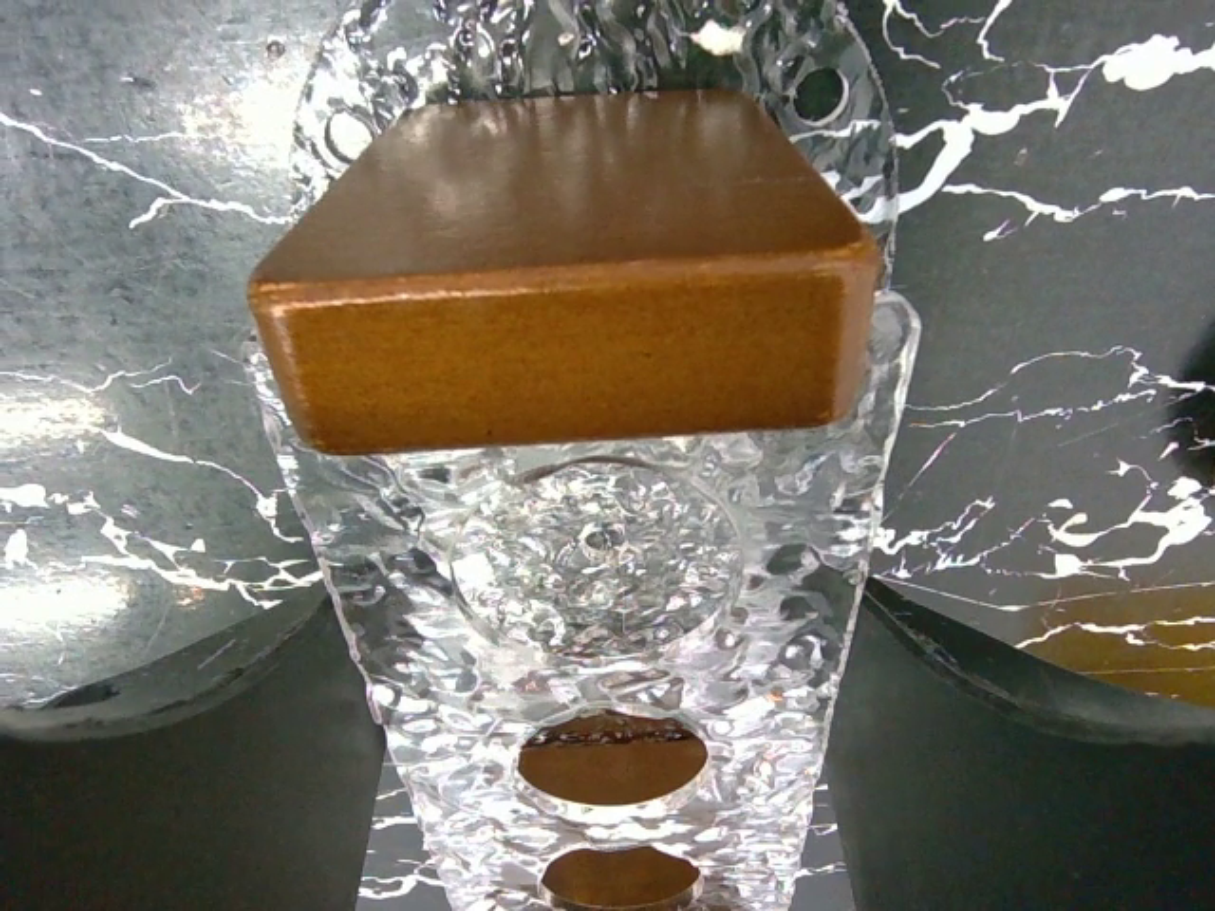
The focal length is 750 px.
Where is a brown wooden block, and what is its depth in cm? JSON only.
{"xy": [583, 266], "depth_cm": 6.5}
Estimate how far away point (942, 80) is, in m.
0.131
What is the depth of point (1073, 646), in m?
0.226
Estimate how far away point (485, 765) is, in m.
0.128
